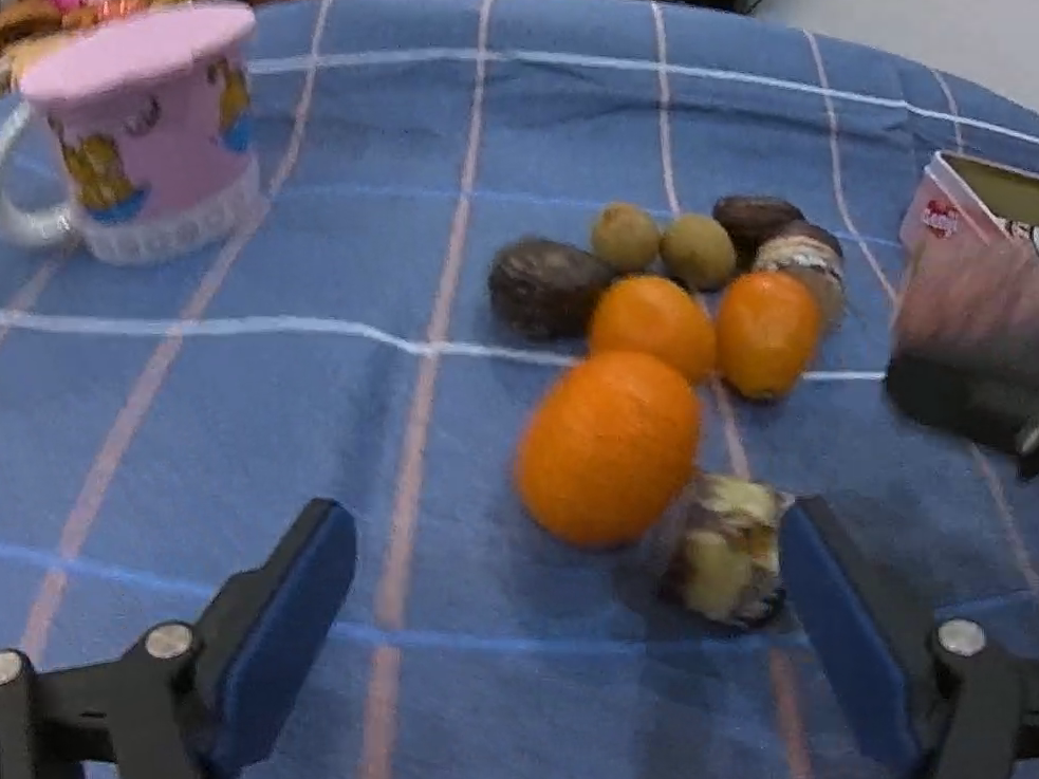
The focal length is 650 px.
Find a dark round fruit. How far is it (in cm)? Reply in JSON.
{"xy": [544, 289], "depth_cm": 19.5}
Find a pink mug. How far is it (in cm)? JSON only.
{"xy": [140, 103], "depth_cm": 18.0}
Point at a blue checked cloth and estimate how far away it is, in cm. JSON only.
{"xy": [521, 776], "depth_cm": 11.1}
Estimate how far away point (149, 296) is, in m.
0.21
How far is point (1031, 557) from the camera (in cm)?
15.8
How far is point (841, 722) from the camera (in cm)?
12.3
